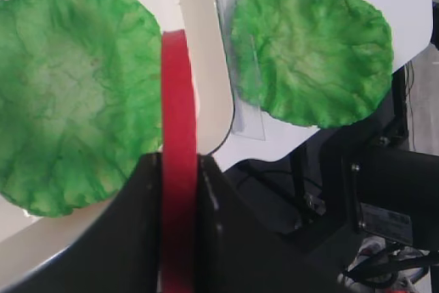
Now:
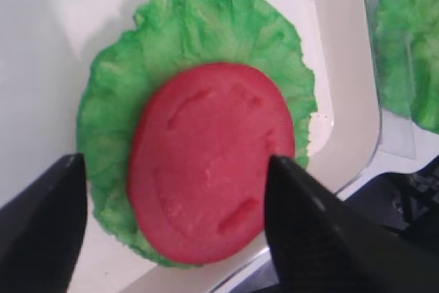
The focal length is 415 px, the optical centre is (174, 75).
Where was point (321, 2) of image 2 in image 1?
[185, 5]
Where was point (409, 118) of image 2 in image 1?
[259, 107]
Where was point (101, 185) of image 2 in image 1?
out of view
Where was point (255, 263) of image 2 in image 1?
hidden
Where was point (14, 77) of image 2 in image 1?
out of view
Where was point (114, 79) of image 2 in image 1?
out of view
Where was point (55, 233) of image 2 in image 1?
on the gripper
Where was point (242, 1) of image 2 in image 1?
out of view
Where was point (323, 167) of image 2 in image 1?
hidden
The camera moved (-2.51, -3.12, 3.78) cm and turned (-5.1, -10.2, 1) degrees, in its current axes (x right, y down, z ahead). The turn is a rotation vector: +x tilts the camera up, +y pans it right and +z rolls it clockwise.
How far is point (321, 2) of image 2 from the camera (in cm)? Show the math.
Same point in image 1: (185, 5)
Lens distortion: small
With the camera's turn undone = (185, 5) rotated by (5.1, 10.2, -1) degrees = (259, -37)
Parallax in x = 259 - 321 = -62 px
Pixels from centre = 259 - 174 = 85 px
Depth = (focal length * move right - pixels from centre * move ahead) / parallax = (415 * (-2.51) - 85 * 3.78) / (-62) = (-1041.65 - 321.3) / (-62) = -1362.95 / (-62) = 22.0 cm
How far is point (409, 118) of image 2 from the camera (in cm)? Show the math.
Same point in image 1: (259, 107)
Lens distortion: small
With the camera's turn undone = (259, 107) rotated by (5.1, 10.2, -1) degrees = (340, 68)
Parallax in x = 340 - 409 = -69 px
Pixels from centre = 340 - 174 = 166 px
Depth = (focal length * move right - pixels from centre * move ahead) / parallax = (415 * (-2.51) - 166 * 3.78) / (-69) = (-1041.65 - 627.48) / (-69) = -1669.13 / (-69) = 24.2 cm
